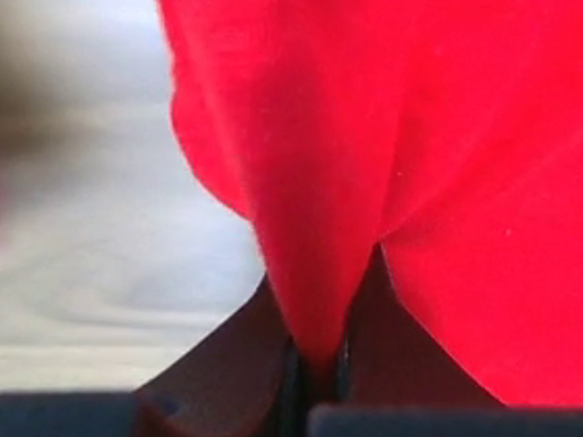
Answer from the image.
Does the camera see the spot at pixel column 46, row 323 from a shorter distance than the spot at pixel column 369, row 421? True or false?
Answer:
false
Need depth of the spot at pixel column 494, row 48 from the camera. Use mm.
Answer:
152 mm
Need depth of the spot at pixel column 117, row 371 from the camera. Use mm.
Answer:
232 mm
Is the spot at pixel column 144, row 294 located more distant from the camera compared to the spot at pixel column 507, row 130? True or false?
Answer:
true
